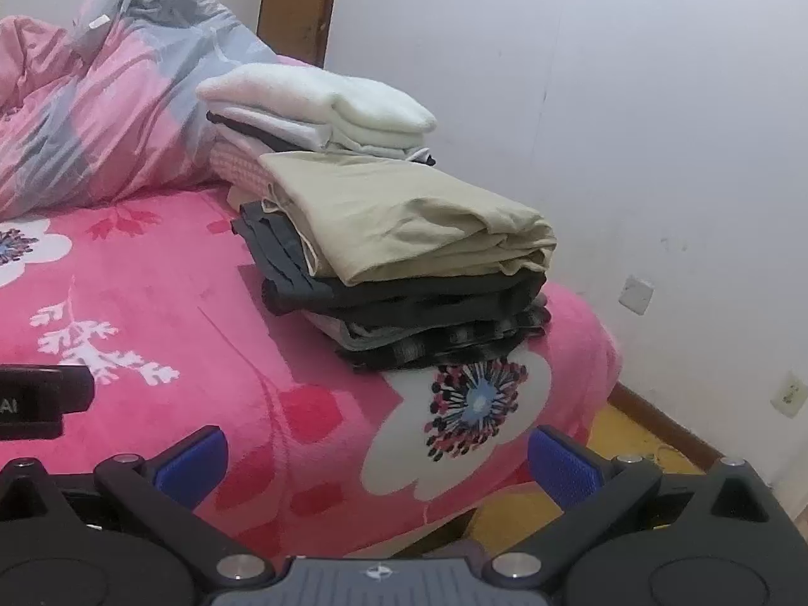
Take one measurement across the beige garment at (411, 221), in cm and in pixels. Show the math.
True span ≈ 23.0 cm
Endpoints: (289, 217), (550, 227)
Span in pixels = √((550 - 289)² + (227 - 217)²) = 261 px
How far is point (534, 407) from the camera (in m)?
0.50
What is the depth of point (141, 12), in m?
0.65
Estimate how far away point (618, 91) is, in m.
1.03
